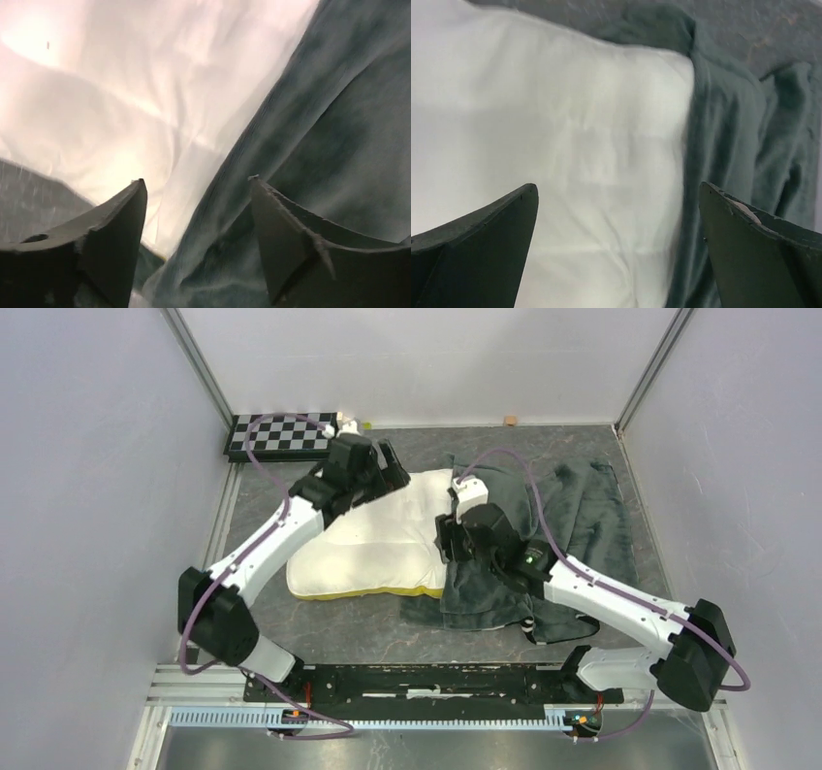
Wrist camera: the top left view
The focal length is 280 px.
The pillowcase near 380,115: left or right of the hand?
right
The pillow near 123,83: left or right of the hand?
left
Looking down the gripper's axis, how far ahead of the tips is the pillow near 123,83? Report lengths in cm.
13.8cm
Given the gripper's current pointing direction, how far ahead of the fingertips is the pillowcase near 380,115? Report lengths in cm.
7.1cm
